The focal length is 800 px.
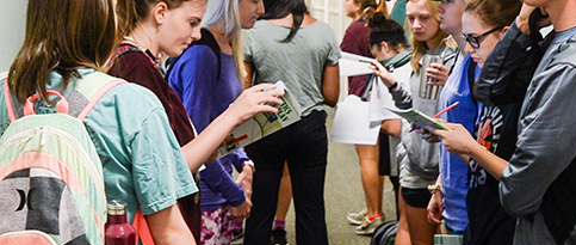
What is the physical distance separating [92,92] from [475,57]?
4.57 ft

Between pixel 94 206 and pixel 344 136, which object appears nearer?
pixel 94 206

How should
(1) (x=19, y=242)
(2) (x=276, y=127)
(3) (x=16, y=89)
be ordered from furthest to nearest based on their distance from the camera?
1. (2) (x=276, y=127)
2. (3) (x=16, y=89)
3. (1) (x=19, y=242)

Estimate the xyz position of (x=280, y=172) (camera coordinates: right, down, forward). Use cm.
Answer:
(-3, 21, 337)

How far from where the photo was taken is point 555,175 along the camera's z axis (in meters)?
1.61

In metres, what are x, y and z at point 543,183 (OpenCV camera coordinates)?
(0.52, 0.12, 1.63)

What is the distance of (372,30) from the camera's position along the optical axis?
12.3 ft

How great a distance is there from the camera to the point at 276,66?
3.36m

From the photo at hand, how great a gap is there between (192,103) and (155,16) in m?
0.69

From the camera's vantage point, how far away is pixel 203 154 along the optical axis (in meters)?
1.81

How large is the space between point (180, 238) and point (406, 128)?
1975 mm

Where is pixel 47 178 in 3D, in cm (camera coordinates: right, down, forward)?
(-36, 8, 121)

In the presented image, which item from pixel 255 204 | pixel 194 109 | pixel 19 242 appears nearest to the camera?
pixel 19 242

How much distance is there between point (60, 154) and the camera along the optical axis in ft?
4.03

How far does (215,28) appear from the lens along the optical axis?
9.11ft

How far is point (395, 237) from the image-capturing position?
140 inches

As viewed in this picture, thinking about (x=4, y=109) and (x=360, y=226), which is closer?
(x=4, y=109)

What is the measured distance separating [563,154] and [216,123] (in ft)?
2.52

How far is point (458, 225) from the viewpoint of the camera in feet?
8.37

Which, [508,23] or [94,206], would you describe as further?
[508,23]

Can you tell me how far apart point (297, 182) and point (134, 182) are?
2048 millimetres

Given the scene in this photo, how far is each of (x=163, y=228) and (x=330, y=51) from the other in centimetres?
210

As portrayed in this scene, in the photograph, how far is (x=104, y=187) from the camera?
4.51ft
